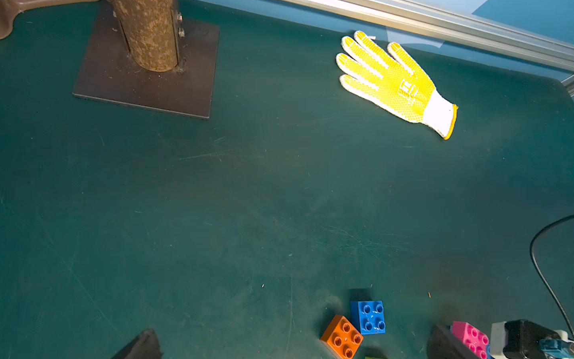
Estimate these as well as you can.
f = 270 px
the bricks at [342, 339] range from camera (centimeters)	28.2
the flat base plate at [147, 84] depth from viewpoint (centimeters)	32.3
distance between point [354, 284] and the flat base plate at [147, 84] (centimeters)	33.3
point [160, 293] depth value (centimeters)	26.5
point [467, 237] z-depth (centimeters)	38.7
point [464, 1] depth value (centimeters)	42.7
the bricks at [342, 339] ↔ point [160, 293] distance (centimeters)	18.8
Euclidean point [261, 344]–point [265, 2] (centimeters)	42.2
